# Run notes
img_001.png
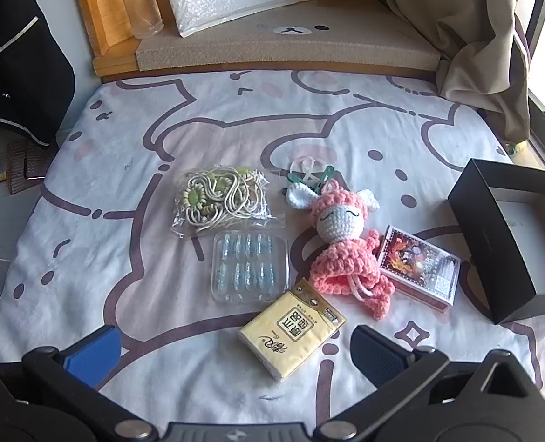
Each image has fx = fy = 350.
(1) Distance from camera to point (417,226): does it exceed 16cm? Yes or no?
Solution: Yes
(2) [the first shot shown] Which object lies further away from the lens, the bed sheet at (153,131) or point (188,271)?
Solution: The bed sheet at (153,131)
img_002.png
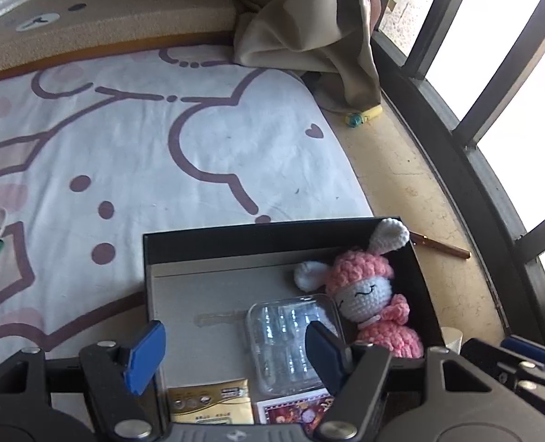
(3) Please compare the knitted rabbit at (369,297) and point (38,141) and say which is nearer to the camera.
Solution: The knitted rabbit at (369,297)
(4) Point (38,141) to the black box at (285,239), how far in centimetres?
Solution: 27cm
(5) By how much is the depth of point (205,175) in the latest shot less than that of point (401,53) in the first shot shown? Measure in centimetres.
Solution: 19cm
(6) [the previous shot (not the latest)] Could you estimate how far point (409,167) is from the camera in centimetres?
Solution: 37cm
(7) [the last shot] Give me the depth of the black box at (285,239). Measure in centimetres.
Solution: 26cm
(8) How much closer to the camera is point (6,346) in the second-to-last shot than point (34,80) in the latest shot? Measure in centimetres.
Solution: 7cm
